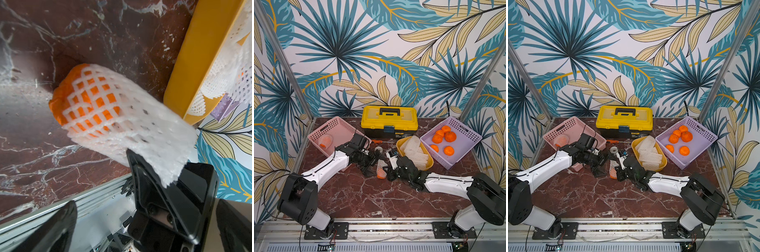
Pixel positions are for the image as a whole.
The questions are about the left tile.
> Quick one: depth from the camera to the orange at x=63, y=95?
13 centimetres
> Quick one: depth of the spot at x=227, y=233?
8 centimetres
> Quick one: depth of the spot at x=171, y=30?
19 centimetres
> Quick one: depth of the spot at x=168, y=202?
11 centimetres
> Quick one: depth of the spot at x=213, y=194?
13 centimetres
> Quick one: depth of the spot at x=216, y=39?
16 centimetres
